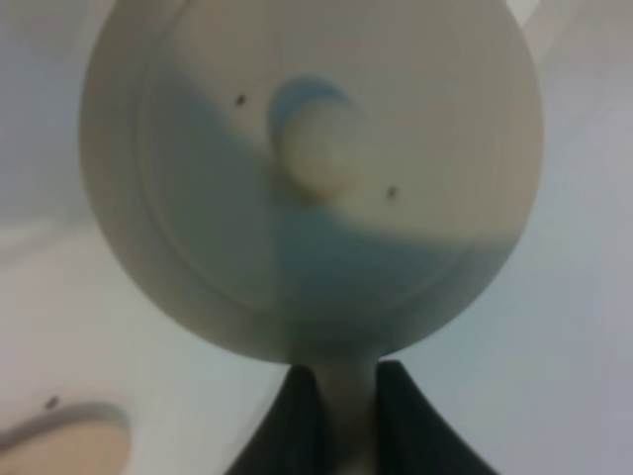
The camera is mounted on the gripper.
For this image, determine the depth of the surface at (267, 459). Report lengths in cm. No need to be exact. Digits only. 8
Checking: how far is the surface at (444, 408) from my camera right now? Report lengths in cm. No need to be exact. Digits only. 43
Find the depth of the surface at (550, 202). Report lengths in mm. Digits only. 412
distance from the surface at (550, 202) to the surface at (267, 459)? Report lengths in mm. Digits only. 372
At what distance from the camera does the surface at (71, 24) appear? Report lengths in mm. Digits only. 172
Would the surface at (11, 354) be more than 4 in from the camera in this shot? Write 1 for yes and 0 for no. 1
